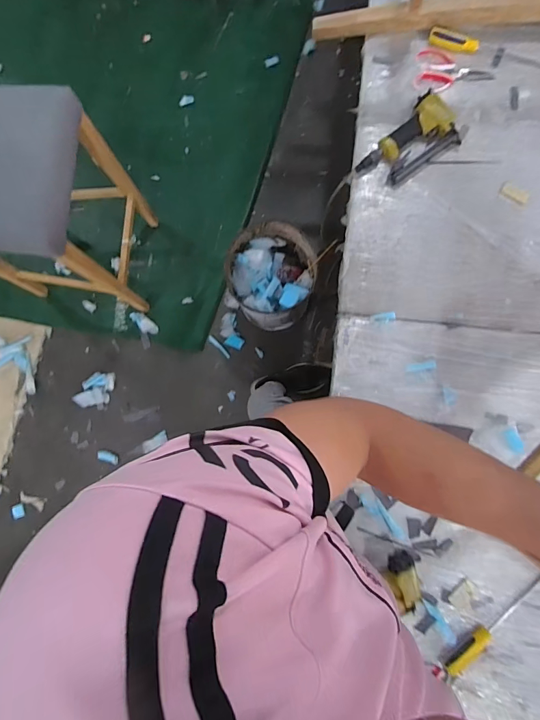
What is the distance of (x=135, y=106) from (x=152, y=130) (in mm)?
125

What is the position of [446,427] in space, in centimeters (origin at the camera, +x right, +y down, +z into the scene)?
(39.5, 15.1, 85.5)

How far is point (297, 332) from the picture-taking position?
1467 mm

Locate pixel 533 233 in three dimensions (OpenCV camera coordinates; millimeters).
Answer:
(586, -282, 850)

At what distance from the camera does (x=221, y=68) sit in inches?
62.29

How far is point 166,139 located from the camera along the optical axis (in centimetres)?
157.1

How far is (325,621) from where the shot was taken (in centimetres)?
17.1

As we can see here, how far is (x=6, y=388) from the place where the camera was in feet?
4.85

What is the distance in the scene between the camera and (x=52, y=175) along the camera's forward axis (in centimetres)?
89.5

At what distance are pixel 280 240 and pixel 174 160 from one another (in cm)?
69.5

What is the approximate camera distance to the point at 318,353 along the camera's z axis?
1399 mm

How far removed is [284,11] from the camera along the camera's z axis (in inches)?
63.30

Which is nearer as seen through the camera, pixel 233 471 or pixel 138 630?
pixel 138 630

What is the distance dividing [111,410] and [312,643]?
146.1 cm

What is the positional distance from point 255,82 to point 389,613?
1872 millimetres

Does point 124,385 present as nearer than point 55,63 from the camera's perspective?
Yes

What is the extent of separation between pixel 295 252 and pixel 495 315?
0.68 meters

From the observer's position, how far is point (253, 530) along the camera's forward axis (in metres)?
0.17

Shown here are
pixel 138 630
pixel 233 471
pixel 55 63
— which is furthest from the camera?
pixel 55 63

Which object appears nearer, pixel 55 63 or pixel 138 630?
pixel 138 630

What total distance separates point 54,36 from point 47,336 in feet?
4.38

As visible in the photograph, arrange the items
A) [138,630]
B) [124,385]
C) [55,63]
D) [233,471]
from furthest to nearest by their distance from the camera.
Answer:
[55,63] → [124,385] → [233,471] → [138,630]

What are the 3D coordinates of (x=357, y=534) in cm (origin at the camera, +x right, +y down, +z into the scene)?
(18.7, 37.5, 82.0)
